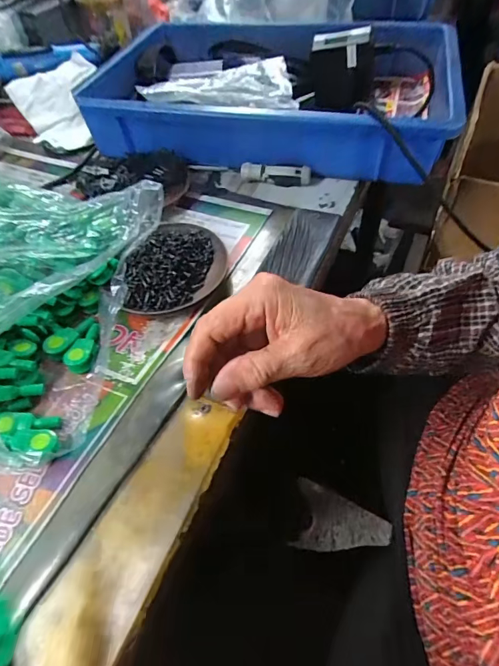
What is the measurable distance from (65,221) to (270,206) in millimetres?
206

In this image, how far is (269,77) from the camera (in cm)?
49.9

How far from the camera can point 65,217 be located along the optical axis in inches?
13.65

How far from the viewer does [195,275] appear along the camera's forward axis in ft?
1.182

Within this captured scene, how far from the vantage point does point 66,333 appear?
33.4cm

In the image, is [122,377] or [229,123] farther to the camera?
[229,123]

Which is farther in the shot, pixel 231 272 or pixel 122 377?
pixel 231 272

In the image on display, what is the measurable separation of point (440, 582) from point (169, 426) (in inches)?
8.68

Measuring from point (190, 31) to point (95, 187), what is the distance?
366 mm

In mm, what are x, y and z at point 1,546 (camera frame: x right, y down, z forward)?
(-150, 129, 245)

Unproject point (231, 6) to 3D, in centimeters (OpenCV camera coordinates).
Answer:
(-3.2, -57.4, 71.3)

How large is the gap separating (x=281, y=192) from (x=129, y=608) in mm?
399

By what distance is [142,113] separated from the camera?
458mm

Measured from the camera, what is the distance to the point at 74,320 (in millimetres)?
357

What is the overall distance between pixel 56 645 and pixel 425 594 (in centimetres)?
25.3

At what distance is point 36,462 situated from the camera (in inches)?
10.05

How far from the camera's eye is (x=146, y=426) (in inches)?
11.07

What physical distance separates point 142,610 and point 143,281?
0.232 metres

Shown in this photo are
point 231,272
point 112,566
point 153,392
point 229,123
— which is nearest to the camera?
point 112,566

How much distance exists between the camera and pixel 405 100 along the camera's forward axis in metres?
0.552

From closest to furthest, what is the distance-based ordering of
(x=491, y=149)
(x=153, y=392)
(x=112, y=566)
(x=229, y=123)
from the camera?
(x=112, y=566), (x=153, y=392), (x=229, y=123), (x=491, y=149)

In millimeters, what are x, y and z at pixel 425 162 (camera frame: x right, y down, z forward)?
(178, -173, 411)

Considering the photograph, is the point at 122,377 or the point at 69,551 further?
the point at 122,377
